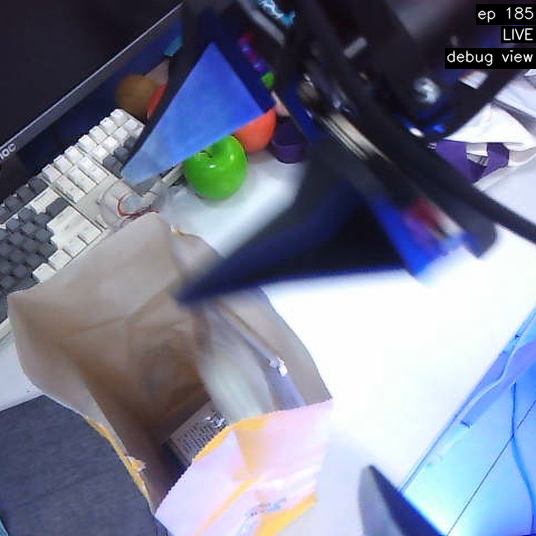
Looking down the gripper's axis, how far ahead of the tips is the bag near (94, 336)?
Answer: 212 mm
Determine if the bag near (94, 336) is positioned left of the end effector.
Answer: yes
